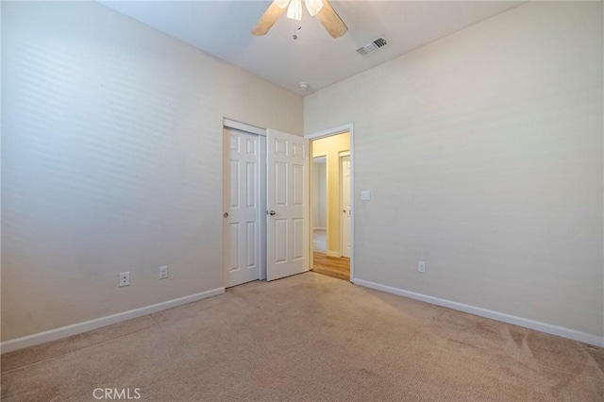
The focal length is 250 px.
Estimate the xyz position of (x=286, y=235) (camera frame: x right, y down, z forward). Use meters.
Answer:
(-0.22, 0.48, 3.54)

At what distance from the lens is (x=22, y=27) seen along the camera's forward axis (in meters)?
1.80

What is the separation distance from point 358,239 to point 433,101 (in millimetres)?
1769

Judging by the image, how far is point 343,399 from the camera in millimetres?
1325

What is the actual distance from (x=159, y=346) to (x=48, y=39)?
2.44 m

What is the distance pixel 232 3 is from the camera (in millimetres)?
2084

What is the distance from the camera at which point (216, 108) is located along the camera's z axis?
288cm

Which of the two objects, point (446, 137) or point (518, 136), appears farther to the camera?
point (446, 137)

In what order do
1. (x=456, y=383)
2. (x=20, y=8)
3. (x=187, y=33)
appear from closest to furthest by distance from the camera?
(x=456, y=383) → (x=20, y=8) → (x=187, y=33)

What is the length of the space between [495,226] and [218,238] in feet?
9.08

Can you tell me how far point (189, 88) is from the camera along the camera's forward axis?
2.67 m

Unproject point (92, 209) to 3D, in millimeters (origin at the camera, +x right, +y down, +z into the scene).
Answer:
(-1720, 73, 2062)

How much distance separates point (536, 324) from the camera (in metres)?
2.05

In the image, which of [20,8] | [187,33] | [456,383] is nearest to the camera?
[456,383]

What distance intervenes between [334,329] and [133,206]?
2061mm

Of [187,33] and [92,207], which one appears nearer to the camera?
[92,207]

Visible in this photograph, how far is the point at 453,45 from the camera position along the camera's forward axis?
2.49 metres

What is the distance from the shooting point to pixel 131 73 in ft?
7.50

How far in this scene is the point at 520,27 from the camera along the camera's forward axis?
2.13 meters

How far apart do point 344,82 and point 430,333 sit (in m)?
3.01

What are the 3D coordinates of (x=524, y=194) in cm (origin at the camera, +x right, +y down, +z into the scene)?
(187, -5, 212)

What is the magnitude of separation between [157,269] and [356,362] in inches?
77.1
